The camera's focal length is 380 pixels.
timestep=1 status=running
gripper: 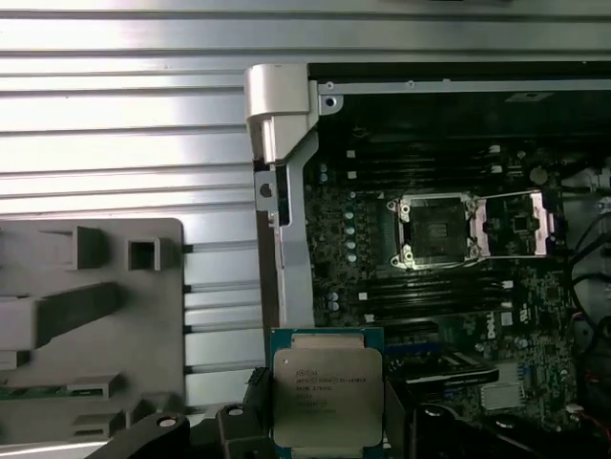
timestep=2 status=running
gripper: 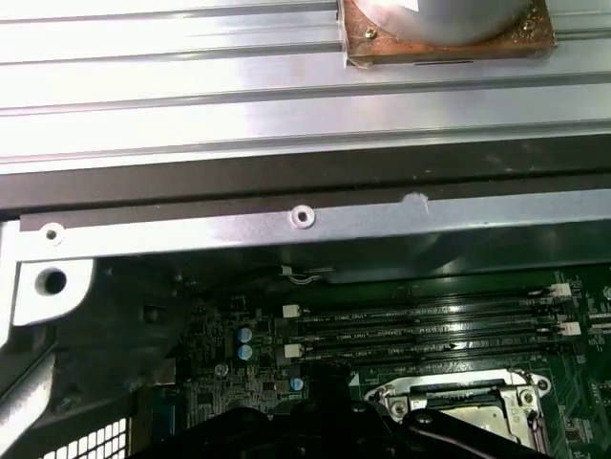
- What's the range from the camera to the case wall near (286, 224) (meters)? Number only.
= 0.08
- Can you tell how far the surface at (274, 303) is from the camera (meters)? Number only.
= 0.22
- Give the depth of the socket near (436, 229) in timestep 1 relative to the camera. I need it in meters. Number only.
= 0.38
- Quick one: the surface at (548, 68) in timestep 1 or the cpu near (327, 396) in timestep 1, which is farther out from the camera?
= surface at (548, 68) in timestep 1
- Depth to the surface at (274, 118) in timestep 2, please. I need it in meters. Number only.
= 0.27
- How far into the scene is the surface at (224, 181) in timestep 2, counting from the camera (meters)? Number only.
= 0.08
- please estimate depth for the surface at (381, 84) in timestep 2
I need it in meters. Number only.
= 0.28
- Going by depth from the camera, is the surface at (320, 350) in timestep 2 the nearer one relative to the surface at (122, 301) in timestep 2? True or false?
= False
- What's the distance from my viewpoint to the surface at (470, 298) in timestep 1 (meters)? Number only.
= 0.38
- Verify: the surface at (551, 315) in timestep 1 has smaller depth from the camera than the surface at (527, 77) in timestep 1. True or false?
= False
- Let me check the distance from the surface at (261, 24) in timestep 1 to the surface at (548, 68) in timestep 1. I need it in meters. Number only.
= 0.28
